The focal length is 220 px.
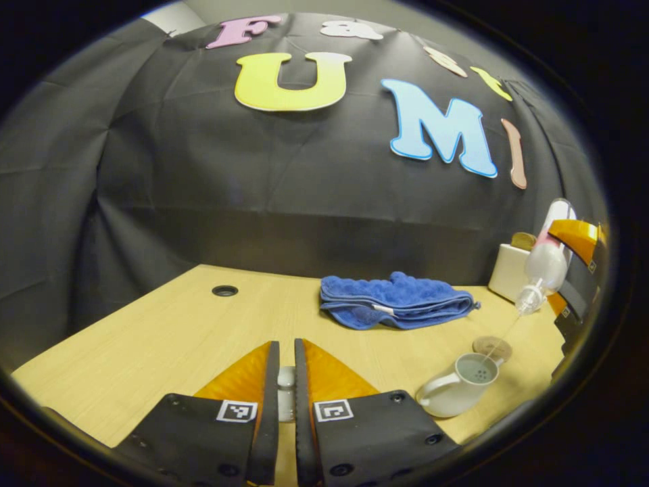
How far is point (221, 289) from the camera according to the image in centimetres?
43.6

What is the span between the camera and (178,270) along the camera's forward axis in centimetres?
54.3

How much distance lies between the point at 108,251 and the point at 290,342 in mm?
606

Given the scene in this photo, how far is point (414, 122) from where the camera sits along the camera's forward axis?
0.483 meters

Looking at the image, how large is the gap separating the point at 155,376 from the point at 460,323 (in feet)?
1.762

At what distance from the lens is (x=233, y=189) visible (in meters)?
0.495

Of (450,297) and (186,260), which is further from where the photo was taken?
(186,260)

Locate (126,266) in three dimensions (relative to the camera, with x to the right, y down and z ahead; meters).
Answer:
(-0.584, 0.077, 0.440)

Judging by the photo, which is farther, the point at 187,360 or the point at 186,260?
the point at 186,260

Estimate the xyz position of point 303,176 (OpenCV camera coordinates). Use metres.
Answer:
(-0.046, -0.187, 0.506)

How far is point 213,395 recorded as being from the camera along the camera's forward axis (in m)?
0.064

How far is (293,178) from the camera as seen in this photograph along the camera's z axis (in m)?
0.506

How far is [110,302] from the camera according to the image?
1.330 feet

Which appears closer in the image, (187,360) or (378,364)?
(187,360)

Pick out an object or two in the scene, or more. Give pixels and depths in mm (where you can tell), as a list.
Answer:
- wooden table (169, 337): 226 mm
- teapot lid (286, 389): 82 mm
- white box (510, 272)

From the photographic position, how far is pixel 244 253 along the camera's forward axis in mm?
552

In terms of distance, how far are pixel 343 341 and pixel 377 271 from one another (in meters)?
0.292

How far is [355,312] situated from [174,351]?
309 mm
